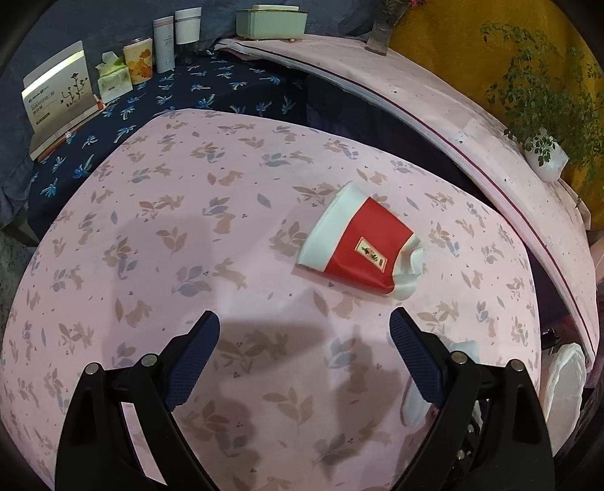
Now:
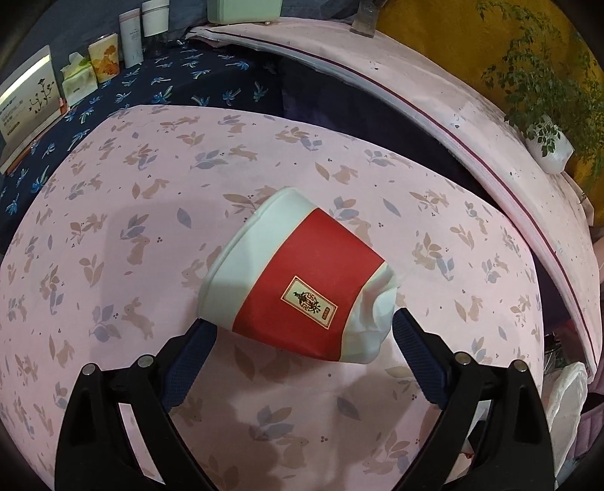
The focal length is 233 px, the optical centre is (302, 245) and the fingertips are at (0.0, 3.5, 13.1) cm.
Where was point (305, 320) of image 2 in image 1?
[370, 264]
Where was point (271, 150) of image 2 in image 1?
[322, 156]
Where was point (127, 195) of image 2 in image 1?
[203, 181]
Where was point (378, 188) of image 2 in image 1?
[402, 189]
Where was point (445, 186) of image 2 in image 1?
[451, 190]
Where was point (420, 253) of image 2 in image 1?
[434, 236]
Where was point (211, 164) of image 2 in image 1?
[277, 163]
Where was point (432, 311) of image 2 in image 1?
[445, 276]
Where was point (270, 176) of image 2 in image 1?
[326, 176]
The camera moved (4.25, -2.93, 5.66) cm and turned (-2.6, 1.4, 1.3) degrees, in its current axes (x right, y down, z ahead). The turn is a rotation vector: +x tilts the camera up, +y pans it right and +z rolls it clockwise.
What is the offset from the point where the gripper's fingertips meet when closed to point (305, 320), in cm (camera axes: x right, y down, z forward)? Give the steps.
Match in image 1: (370, 264)
Lens distortion: small
Corrected for the turn = (370, 264) rotated by (2.6, -1.4, -1.3) degrees = (364, 252)
Shift in y = 252 − 320 = -68 px
Pixels from centre = 252 − 245 = 7 px
Depth = (focal length × move down − pixels from centre × move ahead) / shift = (233 × (-2.93) − 7 × 5.66) / (-68) = (-682.69 − 39.62) / (-68) = -722.31 / (-68) = 10.6 cm
Right of the camera = (x − centre x) × depth / focal length = (305 − 302) × 10.6 / 233 = 0.1 cm
Down from the camera = (y − centre y) × depth / focal length = (320 − 245) × 10.6 / 233 = 3.4 cm
From the fingertips = (right, down, depth) − fingertips = (0.1, 3.4, 10.6) − (0.0, 3.5, 13.1) = (0.1, -0.1, -2.5) cm
Between the fingers? yes
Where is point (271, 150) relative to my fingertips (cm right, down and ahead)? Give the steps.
Match in image 1: (322, 156)
Lens distortion: too large to triangulate
Depth by eye ≈ 19.5 cm
Right of the camera ≈ -2.8 cm
Down from the camera ≈ -8.5 cm
From the fingertips = (right, down, depth) − fingertips = (-2.8, -8.5, 19.5) − (0.0, 3.5, 13.1) = (-2.8, -12.0, 6.4) cm
Between the fingers? no
